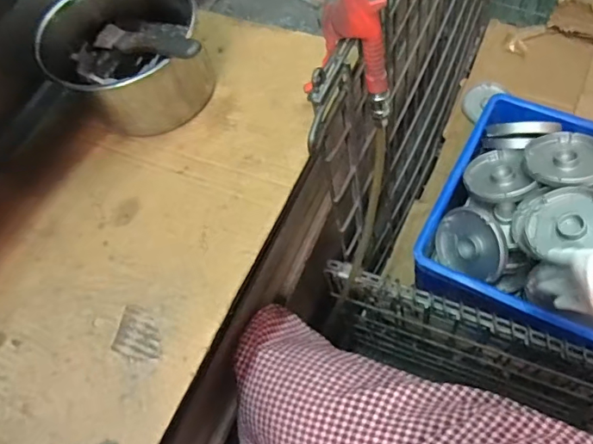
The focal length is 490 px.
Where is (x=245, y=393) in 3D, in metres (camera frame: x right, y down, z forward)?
(-0.050, 0.183, 0.549)

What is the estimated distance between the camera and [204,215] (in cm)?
47.8

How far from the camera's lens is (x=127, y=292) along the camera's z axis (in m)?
0.459

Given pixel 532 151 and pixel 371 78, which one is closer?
pixel 371 78

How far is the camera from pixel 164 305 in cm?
44.8

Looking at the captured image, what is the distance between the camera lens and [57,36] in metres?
0.498

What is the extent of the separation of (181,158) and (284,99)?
0.121 m

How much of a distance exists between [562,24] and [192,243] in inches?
49.89

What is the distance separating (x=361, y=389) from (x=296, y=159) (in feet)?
0.764

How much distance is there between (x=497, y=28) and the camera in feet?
4.277

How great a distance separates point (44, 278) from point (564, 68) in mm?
1309

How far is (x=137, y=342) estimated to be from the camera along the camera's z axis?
0.439 metres

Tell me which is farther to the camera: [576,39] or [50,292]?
[576,39]

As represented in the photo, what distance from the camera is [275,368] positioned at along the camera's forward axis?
53.7 centimetres

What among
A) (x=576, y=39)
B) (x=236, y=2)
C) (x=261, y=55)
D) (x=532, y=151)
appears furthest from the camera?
(x=576, y=39)

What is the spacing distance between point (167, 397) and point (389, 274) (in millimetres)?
765

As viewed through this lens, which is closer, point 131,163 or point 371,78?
point 371,78

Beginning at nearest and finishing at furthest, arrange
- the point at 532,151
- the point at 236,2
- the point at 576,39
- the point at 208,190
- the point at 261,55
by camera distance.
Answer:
the point at 208,190, the point at 261,55, the point at 236,2, the point at 532,151, the point at 576,39

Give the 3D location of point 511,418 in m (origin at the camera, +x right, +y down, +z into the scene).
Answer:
(0.191, 0.175, 0.416)

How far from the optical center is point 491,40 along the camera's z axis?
4.255ft

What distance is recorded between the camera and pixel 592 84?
119.8cm

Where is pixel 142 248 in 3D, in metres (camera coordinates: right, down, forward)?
(-0.136, 0.023, 0.477)

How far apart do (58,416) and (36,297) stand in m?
0.107
